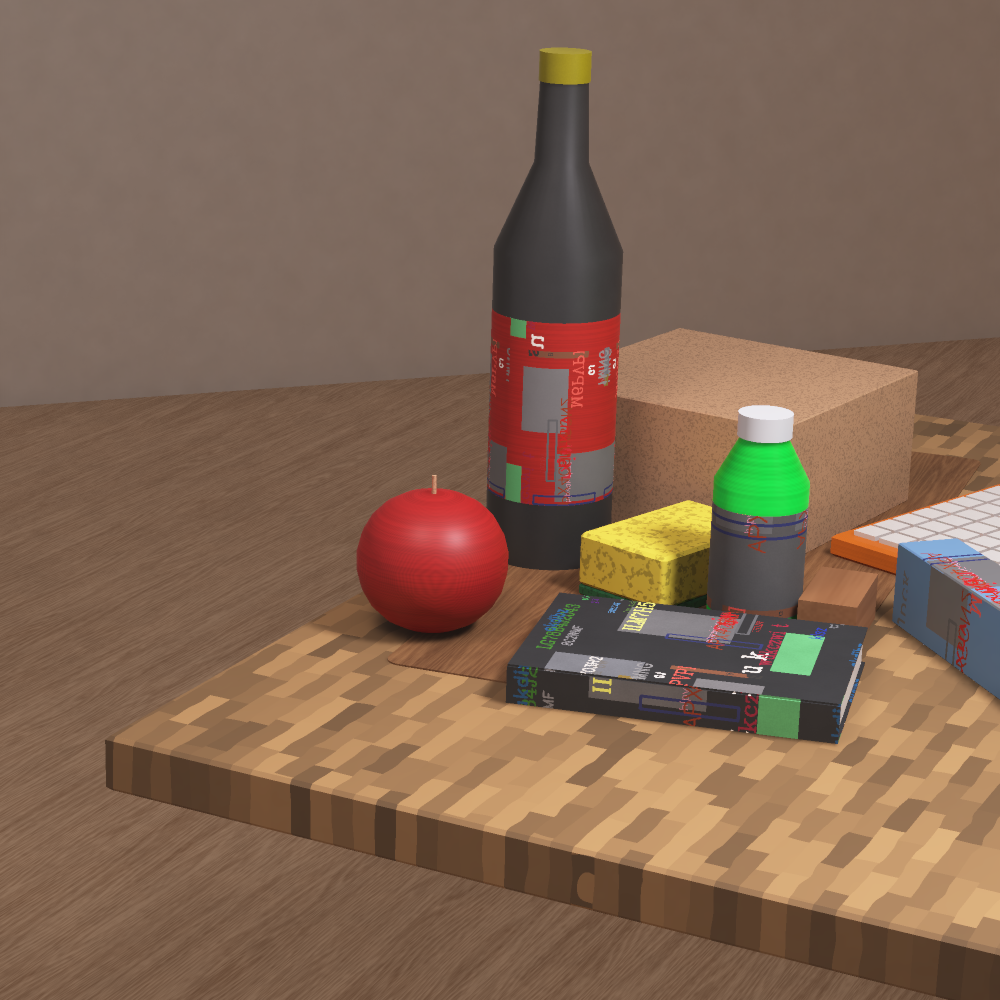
**the depth at the block at (840, 597)?**
around 1.36 metres

**the depth at the sponge at (650, 557)?**
around 1.39 metres

**the depth at the book at (690, 667)?**
around 1.27 metres

**the depth at the bottle at (555, 337)?**
around 1.43 metres

**the depth at point (249, 702)?**
around 1.27 metres

